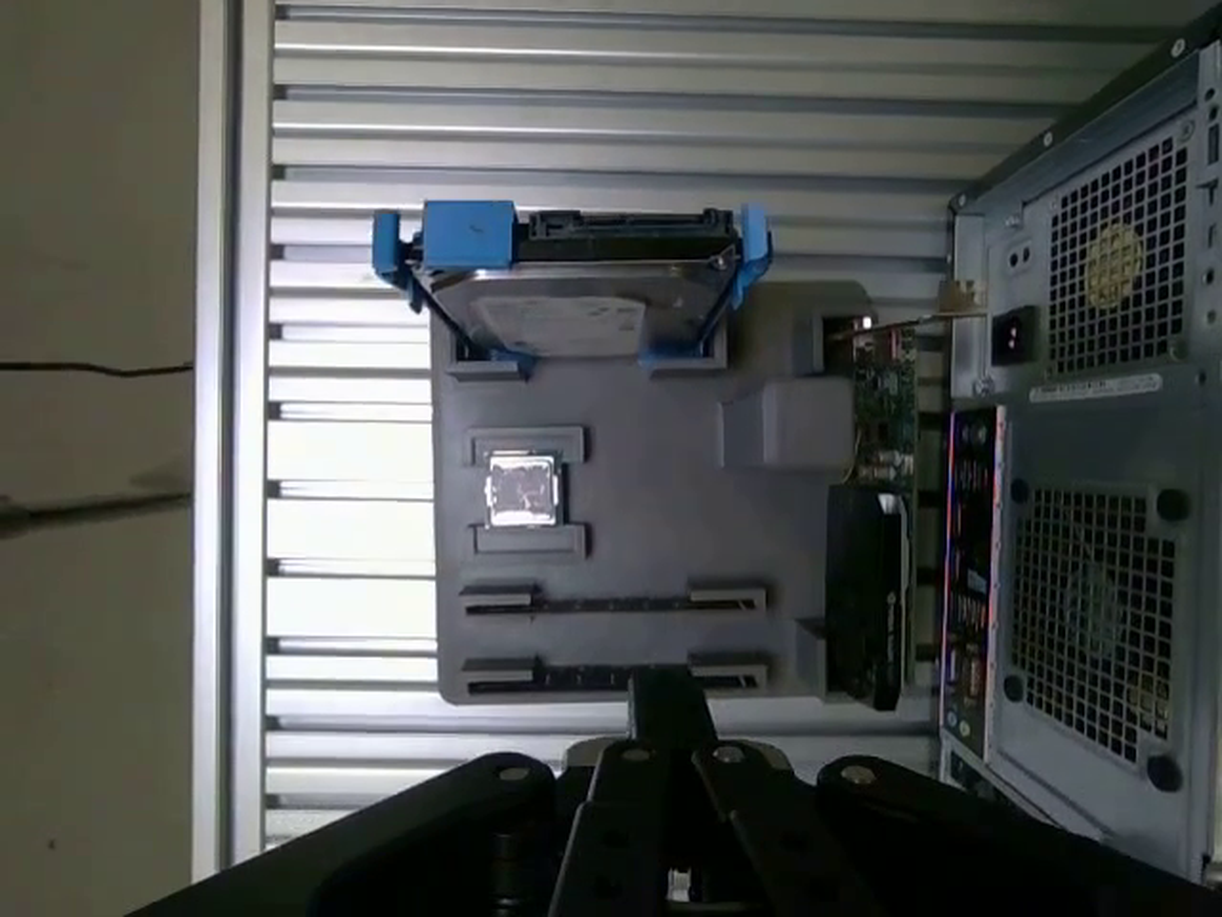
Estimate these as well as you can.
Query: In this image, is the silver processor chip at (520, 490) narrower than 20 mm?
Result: No
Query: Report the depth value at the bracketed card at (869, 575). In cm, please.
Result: Around 30.9 cm.
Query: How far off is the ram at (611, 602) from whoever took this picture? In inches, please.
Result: Close to 14.6 in.
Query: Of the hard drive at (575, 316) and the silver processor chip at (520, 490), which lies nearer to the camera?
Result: The hard drive, it seems.
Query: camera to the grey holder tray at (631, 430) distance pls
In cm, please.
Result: Around 37.1 cm.
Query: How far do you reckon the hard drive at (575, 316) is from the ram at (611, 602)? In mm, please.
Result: My estimate is 155 mm.
